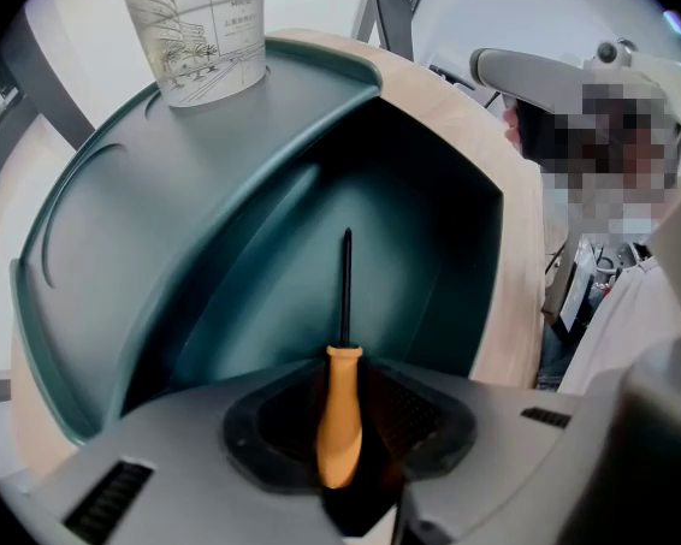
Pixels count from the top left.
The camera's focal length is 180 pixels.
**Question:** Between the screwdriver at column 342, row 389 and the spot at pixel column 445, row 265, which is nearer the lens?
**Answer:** The closer one is the screwdriver at column 342, row 389.

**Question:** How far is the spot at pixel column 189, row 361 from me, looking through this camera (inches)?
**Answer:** Estimated at 3.5 in.

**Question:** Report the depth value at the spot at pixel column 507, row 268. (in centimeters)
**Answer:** 16.0 cm or so.

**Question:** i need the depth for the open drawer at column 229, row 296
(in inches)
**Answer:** 4.1 in.

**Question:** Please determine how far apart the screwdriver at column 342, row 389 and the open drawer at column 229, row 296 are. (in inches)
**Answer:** Roughly 3.5 in.

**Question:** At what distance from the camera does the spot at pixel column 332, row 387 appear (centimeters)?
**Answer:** 9.6 cm, roughly.

